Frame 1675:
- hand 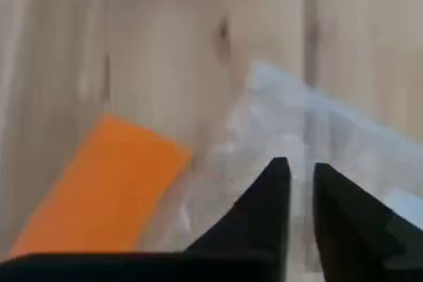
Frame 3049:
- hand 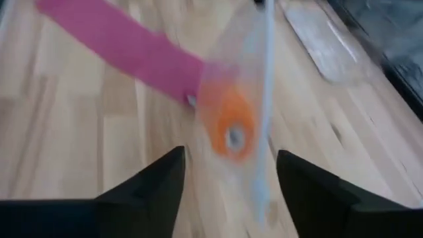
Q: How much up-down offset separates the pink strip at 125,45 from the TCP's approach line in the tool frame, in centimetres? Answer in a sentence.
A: I'd say 4.6 cm up.
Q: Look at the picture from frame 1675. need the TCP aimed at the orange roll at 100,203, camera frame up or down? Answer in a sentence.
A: It has to go down to point at the orange roll at 100,203.
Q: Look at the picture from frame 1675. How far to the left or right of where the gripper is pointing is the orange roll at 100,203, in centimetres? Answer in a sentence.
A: It comes to 8.8 cm left.
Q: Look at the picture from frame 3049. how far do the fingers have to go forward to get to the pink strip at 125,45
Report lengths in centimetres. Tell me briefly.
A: 27.1 cm in the pointing direction.
